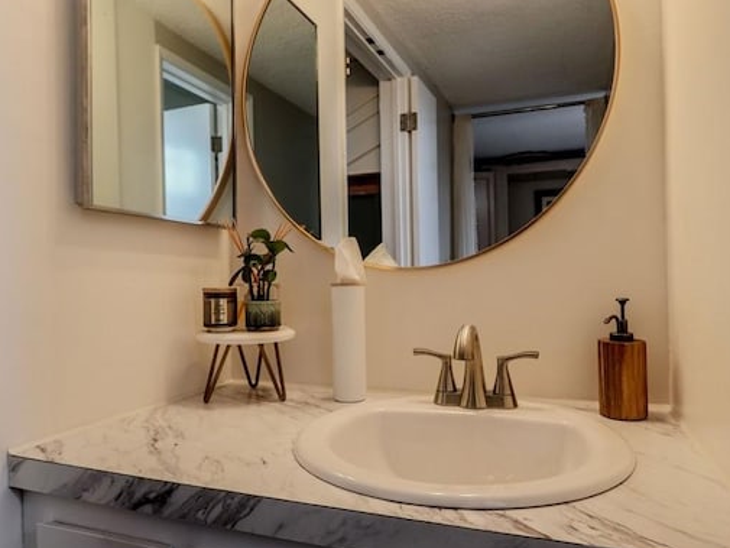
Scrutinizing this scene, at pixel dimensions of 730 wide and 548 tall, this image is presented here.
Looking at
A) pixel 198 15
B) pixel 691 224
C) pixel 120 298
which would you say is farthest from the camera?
pixel 198 15

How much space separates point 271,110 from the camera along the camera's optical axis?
48.6 inches

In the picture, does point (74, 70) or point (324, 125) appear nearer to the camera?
point (74, 70)

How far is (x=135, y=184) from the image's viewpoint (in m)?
0.96

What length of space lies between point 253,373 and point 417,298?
44 cm

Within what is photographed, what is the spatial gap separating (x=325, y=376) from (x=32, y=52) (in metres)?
0.79

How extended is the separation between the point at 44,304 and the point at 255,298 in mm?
378

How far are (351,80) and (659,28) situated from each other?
594mm

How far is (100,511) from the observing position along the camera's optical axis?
0.72 meters

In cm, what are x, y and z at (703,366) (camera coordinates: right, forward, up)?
(47, 72, -13)

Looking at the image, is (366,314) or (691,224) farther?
(366,314)

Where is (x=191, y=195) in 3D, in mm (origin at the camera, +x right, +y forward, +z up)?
(-363, 1096, 164)

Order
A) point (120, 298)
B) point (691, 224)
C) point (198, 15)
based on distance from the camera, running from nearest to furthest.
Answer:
point (691, 224) → point (120, 298) → point (198, 15)

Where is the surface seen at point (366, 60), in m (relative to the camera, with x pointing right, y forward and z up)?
(0.00, 1.12, 0.46)

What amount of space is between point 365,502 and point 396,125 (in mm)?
768

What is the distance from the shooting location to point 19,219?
78cm

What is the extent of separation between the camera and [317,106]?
1.19m

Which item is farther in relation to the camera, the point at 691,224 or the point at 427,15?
the point at 427,15

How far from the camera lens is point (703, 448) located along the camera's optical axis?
2.33ft

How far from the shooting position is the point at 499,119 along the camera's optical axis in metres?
1.03

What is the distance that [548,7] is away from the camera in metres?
1.00

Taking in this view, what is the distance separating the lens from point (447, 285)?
1063 millimetres

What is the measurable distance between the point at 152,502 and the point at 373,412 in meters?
0.39
